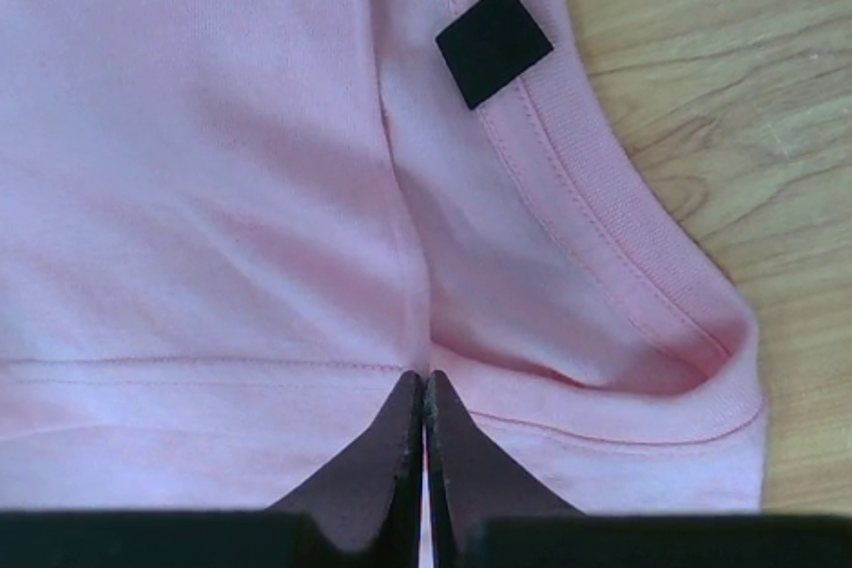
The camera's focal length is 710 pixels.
Input: distance from camera to the black tag?
Output: about 0.137 m
Input: In the real world, how wide is the black tag?
Output: about 0.019 m
